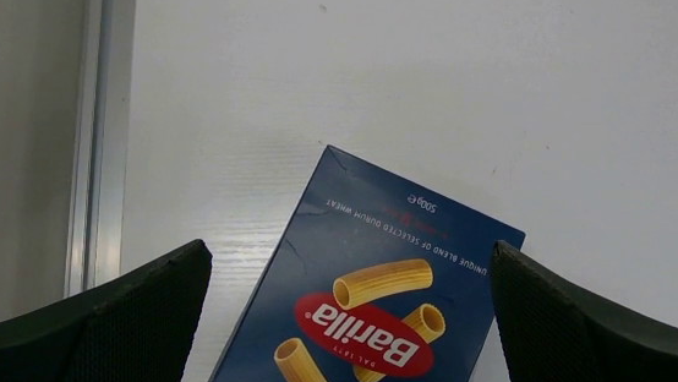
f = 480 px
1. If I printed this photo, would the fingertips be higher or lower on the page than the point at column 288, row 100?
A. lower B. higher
A
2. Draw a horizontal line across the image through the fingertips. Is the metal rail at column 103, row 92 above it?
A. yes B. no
A
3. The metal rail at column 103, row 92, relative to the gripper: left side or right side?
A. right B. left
B
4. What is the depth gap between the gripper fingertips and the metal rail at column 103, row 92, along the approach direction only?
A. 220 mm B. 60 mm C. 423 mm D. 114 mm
A
